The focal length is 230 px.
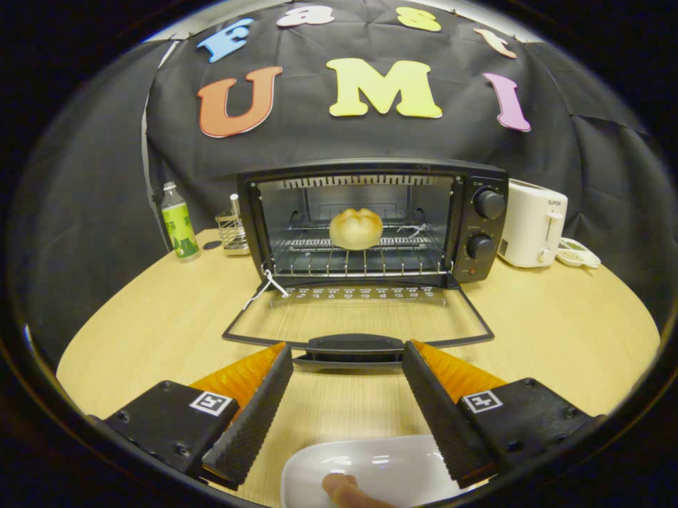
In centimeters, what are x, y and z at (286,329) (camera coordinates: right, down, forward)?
(-6.3, 10.3, 25.7)

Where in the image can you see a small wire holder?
(233, 229)

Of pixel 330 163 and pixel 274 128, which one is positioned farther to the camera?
pixel 274 128

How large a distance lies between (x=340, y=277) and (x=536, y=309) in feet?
0.95

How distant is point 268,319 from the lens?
0.28 meters

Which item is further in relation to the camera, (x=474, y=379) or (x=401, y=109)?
(x=401, y=109)

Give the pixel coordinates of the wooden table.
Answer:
(561, 331)

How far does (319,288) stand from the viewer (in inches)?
13.19

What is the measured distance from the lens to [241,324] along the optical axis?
267 mm

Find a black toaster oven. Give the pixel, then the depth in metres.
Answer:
(481, 226), 0.241 metres

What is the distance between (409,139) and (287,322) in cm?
61.4

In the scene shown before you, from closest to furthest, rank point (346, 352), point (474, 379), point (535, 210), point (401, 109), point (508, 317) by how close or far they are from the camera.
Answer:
point (474, 379) → point (346, 352) → point (508, 317) → point (535, 210) → point (401, 109)

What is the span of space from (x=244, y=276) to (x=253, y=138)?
48.8 centimetres

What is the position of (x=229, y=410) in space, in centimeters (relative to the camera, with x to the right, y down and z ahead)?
(-4.3, 6.7, 6.1)

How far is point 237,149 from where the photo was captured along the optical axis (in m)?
0.59

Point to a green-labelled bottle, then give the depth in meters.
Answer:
(179,222), 0.406 meters

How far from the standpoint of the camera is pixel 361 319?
26.8 centimetres

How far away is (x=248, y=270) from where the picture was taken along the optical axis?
402mm

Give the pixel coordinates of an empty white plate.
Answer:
[371, 470]

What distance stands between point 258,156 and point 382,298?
57.7 centimetres

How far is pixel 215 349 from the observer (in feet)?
0.73

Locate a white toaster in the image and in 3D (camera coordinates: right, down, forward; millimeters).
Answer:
(532, 222), at (317, -65, 279)

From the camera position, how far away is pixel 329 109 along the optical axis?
0.55 m
